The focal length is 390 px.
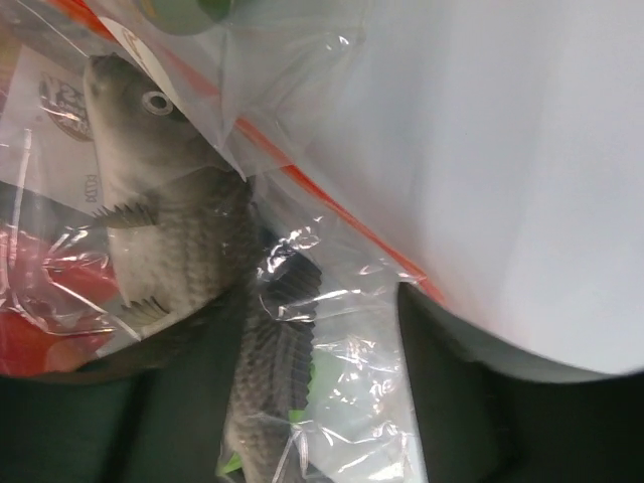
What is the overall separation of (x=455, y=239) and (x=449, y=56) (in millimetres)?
70

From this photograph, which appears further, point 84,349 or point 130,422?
point 84,349

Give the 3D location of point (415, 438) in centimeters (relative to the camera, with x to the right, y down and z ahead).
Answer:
(4.6, 9.9, 19.9)

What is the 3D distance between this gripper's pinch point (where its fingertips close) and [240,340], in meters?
0.03

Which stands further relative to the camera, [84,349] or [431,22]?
[84,349]

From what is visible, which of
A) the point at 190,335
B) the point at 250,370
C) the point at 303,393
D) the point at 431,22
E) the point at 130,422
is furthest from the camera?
the point at 303,393

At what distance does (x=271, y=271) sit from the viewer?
0.559ft

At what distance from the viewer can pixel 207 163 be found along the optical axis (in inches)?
5.83

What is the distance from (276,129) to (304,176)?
0.92 inches

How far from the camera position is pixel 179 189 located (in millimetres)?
148

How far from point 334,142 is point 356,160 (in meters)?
0.01

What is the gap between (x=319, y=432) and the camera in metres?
0.20

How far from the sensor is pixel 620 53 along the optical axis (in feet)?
0.42

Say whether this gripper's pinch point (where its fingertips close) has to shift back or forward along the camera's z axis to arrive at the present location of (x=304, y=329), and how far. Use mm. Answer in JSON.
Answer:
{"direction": "forward", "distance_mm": 33}

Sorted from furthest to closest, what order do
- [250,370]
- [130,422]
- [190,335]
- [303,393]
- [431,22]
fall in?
[303,393] > [250,370] > [431,22] > [190,335] > [130,422]

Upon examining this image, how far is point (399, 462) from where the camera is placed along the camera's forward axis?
0.20 metres

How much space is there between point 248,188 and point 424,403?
0.10m

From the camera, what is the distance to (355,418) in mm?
198

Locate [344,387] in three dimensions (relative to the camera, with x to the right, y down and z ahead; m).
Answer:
(0.009, 0.071, 0.194)

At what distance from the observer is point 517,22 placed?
5.24 inches

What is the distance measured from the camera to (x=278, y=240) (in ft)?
0.57

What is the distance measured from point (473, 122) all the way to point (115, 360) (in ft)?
0.45

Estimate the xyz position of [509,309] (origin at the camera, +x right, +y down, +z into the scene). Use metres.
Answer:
(0.079, 0.028, 0.167)

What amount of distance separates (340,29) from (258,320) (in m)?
0.12

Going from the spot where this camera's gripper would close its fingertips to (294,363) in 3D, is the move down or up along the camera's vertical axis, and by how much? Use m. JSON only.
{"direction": "down", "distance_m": 0.037}

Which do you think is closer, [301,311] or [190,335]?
[190,335]

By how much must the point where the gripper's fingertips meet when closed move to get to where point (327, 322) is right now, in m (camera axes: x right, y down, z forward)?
(0.003, 0.019, 0.037)
